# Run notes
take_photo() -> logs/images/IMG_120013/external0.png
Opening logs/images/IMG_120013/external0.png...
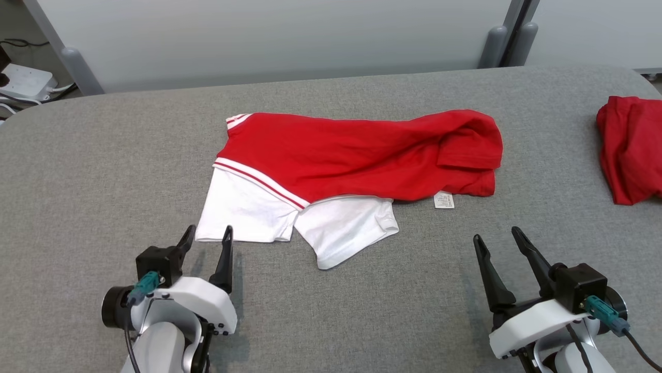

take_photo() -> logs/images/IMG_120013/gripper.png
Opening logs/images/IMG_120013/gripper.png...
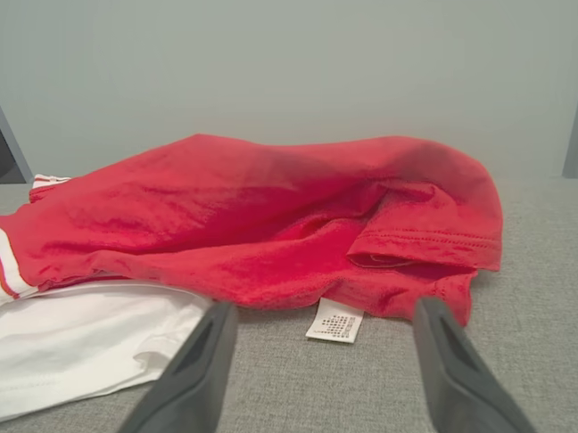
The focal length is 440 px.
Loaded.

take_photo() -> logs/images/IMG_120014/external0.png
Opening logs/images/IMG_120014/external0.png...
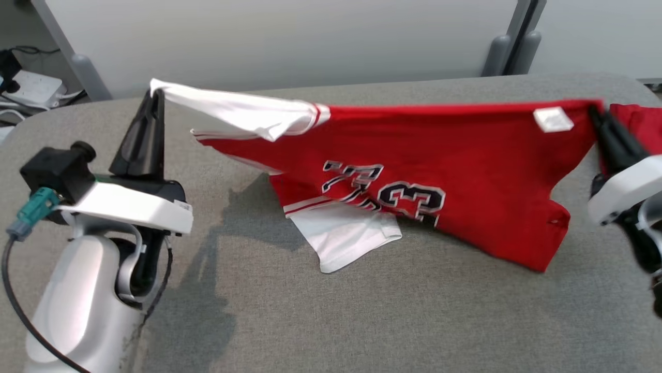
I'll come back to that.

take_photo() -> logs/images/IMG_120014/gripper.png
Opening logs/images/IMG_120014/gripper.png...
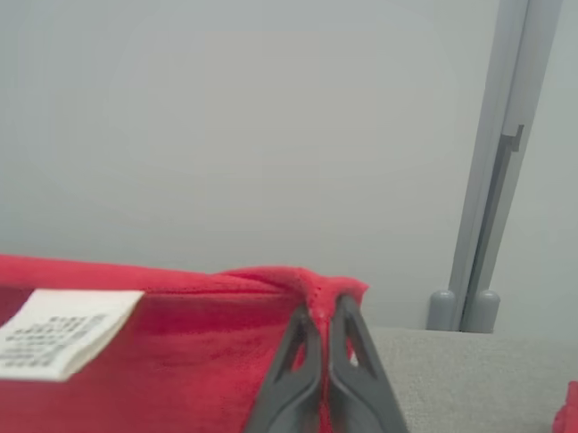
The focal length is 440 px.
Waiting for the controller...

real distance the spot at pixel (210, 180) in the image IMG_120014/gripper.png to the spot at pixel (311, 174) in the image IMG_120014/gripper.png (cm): 15.4
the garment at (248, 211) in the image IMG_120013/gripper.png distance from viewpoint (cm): 27.8
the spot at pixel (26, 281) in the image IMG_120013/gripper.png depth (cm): 27.9
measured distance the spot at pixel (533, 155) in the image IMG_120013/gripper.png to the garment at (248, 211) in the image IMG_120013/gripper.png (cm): 55.6
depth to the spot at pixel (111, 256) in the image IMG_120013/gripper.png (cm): 26.8
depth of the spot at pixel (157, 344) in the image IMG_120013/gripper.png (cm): 21.4
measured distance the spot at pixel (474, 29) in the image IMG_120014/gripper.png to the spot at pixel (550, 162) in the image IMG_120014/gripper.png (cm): 20.5
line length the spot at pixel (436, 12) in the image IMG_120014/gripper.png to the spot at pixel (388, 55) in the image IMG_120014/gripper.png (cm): 7.1
